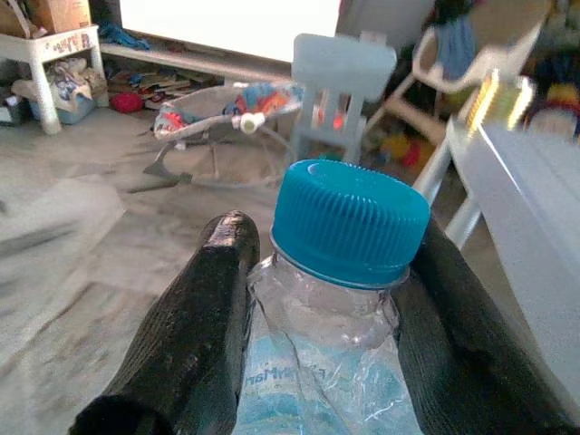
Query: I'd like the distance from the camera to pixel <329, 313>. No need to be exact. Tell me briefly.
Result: Roughly 3 inches.
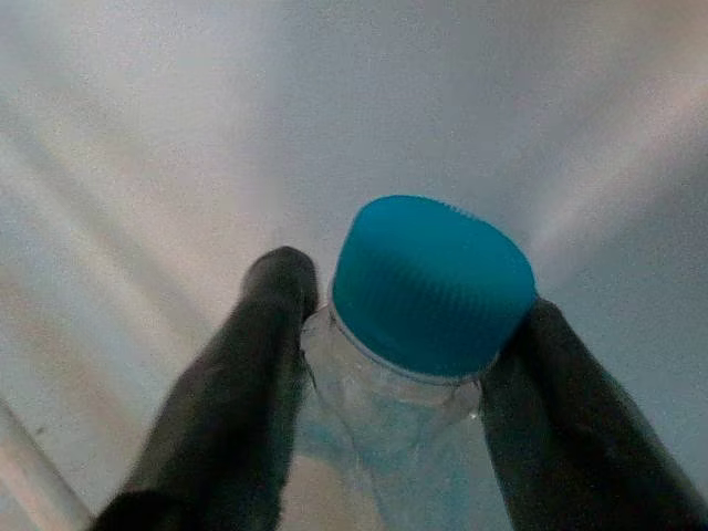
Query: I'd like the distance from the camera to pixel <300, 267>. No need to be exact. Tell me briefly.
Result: Roughly 3 inches.
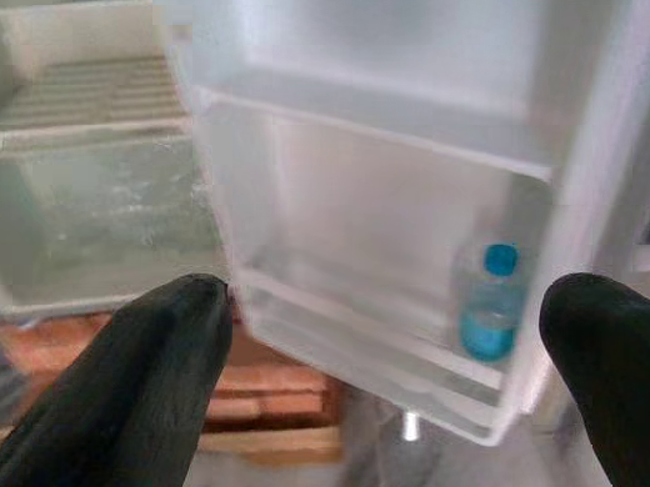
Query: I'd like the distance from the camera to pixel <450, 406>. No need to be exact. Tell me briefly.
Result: Roughly 21 inches.
